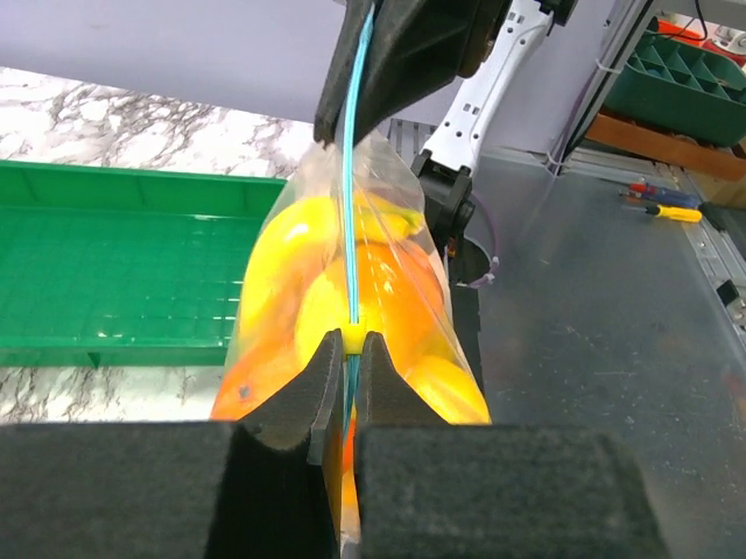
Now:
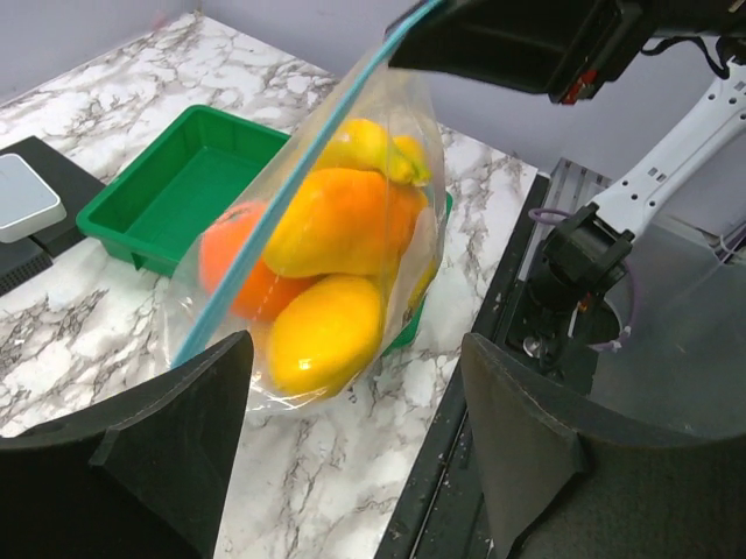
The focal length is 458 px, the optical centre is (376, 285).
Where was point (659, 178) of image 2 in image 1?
[474, 112]
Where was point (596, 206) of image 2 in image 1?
[429, 152]
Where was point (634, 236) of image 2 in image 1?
[470, 170]
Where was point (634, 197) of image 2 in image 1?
[459, 134]
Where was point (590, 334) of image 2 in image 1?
[464, 275]
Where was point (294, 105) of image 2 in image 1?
[97, 134]
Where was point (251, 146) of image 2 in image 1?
[58, 190]
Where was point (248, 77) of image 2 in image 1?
[31, 115]
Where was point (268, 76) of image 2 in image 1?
[55, 109]
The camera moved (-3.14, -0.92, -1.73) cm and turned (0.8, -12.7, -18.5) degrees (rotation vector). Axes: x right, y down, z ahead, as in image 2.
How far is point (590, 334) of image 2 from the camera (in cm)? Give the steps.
Match in image 1: (464, 275)
Lens distortion: small
Corrected for the turn = (464, 275) rotated by (-0.8, 12.7, 18.5) degrees = (571, 328)
Disparity in x = 571 - 590 = -19 px
Pixels from centre = 571 - 376 = 195 px
Depth = (focal length · move right - pixels from centre · move ahead) / disparity = (458 · (-3.14) - 195 · (-1.73)) / (-19) = (-1438.12 - (-337.35)) / (-19) = -1100.77 / (-19) = 57.9 cm
